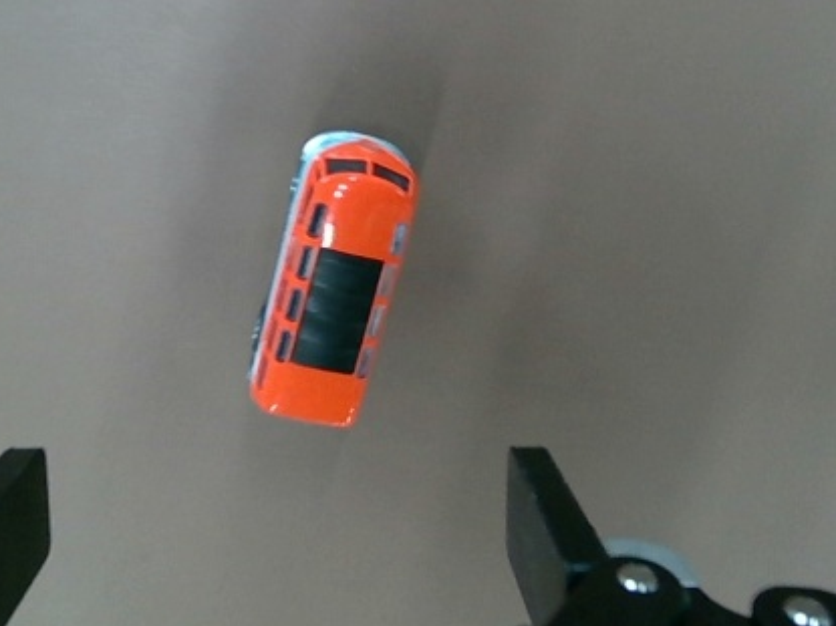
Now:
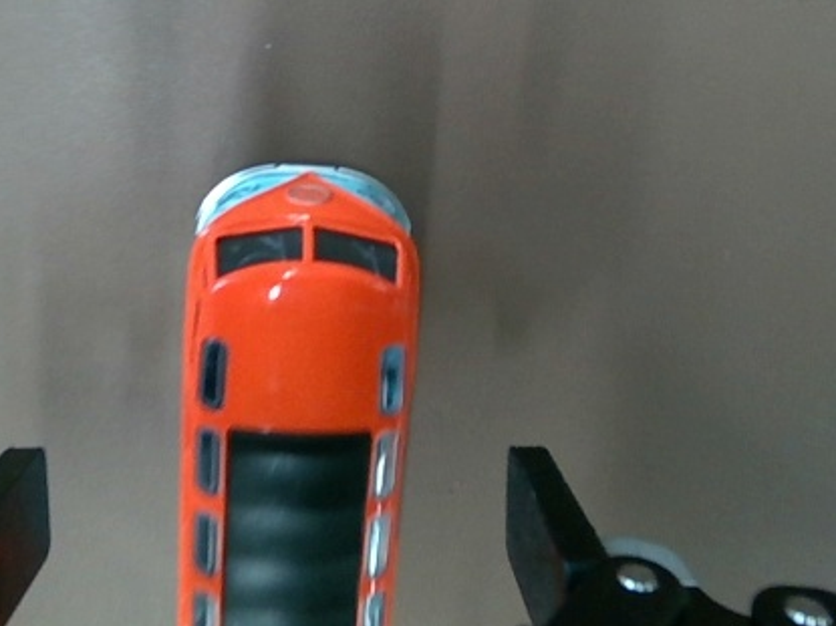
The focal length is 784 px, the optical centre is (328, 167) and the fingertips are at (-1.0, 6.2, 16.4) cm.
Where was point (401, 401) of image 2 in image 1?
[398, 254]
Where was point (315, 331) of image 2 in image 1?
[368, 207]
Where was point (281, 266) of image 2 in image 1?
[357, 175]
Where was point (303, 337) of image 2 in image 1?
[361, 209]
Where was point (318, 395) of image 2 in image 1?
[363, 238]
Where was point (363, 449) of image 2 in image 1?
[379, 268]
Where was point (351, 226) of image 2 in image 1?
[389, 165]
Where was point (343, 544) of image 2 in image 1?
[361, 314]
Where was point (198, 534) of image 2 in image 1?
[291, 300]
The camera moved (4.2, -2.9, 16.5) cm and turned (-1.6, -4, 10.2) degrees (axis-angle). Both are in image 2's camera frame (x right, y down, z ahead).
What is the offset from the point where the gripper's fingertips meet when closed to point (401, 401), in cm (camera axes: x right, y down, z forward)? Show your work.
Same point in image 1: (398, 254)
Lens distortion: small
Corrected for the turn = (398, 254) rotated by (1.6, 4, -10.2) degrees = (466, 214)
Shift in y = 214 - 401 = -187 px
Pixels from centre = 214 - 167 = 47 px
Depth = (focal length · move down - pixels from centre · move ahead) / shift = (784 · (-2.9) - 47 · 16.5) / (-187) = (-2273.6 - 775.5) / (-187) = -3049.1 / (-187) = 16.3 cm
Right of the camera = (x - centre x) · depth / focal length = (401 - 328) · 16.3 / 784 = 1.5 cm
Down from the camera = (y - centre y) · depth / focal length = (401 - 167) · 16.3 / 784 = 4.9 cm
From the fingertips = (right, down, depth) - fingertips = (1.5, 4.9, 16.3) - (-1.0, 6.2, 16.4) = (2.5, -1.3, -0.1) cm
Between the fingers? maybe
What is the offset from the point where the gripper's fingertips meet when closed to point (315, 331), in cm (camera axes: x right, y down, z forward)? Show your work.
Same point in image 1: (368, 207)
Lens distortion: small
Corrected for the turn = (368, 207) rotated by (1.6, 4, -10.2) degrees = (427, 173)
Shift in y = 173 - 331 = -158 px
Pixels from centre = 173 - 167 = 6 px
Depth = (focal length · move down - pixels from centre · move ahead) / shift = (784 · (-2.9) - 6 · 16.5) / (-158) = (-2273.6 - 99) / (-158) = -2372.6 / (-158) = 15.0 cm
Right of the camera = (x - centre x) · depth / focal length = (315 - 328) · 15.0 / 784 = -0.2 cm
Down from the camera = (y - centre y) · depth / focal length = (331 - 167) · 15.0 / 784 = 3.1 cm
From the fingertips = (right, down, depth) - fingertips = (-0.2, 3.1, 15.0) - (-1.0, 6.2, 16.4) = (0.8, -3.1, -1.4) cm
Between the fingers? no
